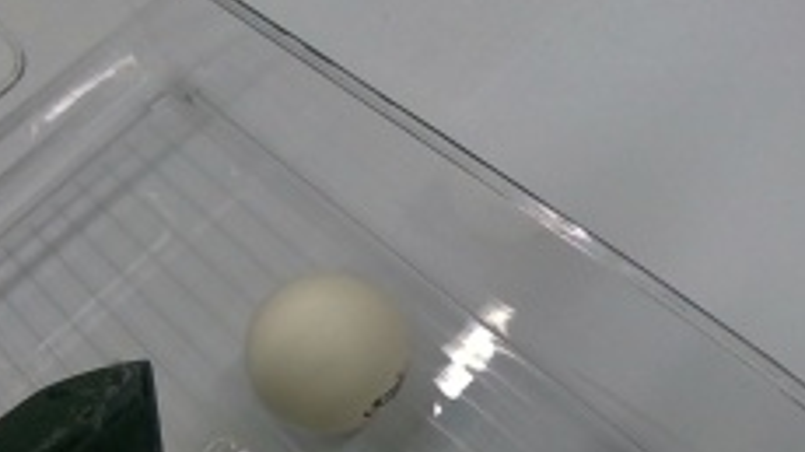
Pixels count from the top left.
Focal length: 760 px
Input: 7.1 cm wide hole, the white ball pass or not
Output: Yes
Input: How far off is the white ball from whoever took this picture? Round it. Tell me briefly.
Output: Roughly 19 cm.
